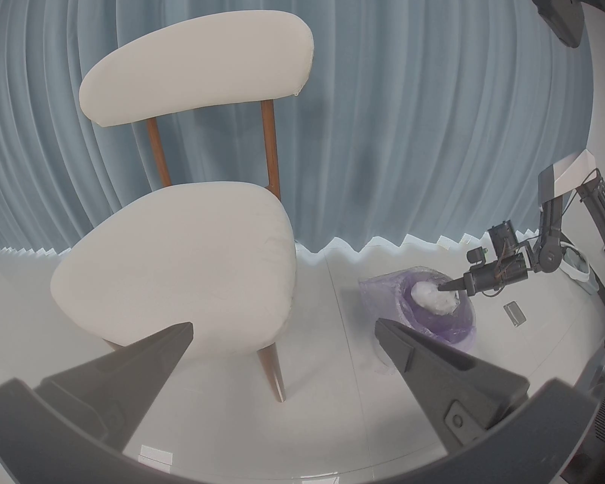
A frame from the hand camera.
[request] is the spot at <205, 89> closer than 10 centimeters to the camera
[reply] no
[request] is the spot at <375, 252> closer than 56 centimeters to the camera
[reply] no
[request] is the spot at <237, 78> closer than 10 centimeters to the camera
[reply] no
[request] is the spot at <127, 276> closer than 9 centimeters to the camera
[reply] no
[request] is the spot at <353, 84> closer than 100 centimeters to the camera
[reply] yes
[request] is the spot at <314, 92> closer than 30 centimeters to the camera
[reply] no
